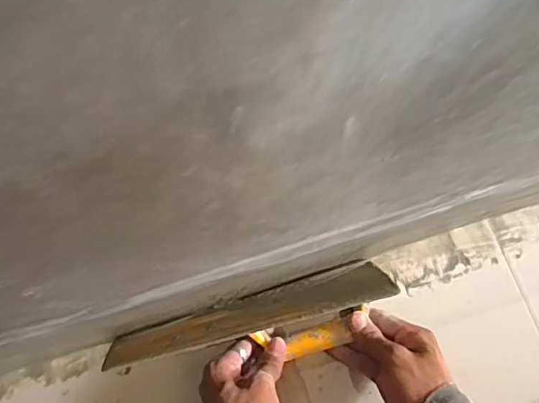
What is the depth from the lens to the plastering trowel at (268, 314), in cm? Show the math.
Edge pixels: (101, 368), (390, 276)
Actual size across the line of sight: about 31.3 cm
Size in the image = sqrt((390 - 101)^2 + (368 - 276)^2) = 303 px
Focal length: about 520 px
Distance = focal length * actual size / size in the image = 520 * 31.3 / 303 = 53.7 cm
